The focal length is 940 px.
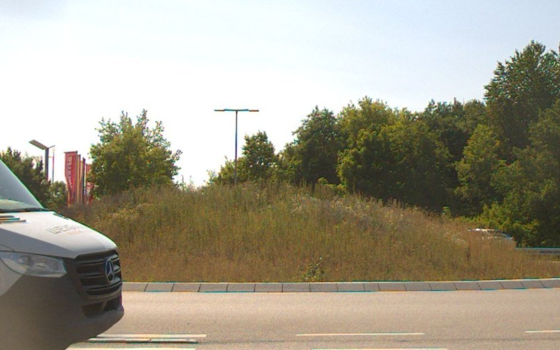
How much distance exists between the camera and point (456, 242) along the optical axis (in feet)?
83.3

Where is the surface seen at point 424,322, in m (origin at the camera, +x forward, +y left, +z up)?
(12.52, -1.93, -1.89)

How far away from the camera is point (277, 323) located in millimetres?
12462

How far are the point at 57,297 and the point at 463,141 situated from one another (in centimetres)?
6450

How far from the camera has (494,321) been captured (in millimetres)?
12654

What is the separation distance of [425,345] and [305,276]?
453 inches

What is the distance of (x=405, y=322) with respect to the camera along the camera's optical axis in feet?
41.4

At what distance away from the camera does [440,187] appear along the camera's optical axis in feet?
225

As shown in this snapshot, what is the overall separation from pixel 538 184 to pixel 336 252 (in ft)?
111

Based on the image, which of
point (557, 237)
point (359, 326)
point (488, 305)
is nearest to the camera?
point (359, 326)

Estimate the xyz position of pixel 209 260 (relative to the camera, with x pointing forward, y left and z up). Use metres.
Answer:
(23.71, 1.75, -2.04)

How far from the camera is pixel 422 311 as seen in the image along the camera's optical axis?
46.1 feet

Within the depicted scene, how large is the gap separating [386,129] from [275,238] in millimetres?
53722

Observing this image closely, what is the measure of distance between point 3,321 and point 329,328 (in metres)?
4.98

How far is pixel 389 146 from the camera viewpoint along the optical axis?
2771 inches

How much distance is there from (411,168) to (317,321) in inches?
2311

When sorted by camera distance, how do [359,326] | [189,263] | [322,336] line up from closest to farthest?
[322,336]
[359,326]
[189,263]

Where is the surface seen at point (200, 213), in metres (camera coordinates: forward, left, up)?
(28.24, 2.34, -1.10)

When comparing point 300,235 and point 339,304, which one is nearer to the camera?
point 339,304

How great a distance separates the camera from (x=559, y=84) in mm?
73636

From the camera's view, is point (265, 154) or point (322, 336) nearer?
point (322, 336)

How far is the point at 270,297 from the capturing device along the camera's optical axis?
53.7 feet
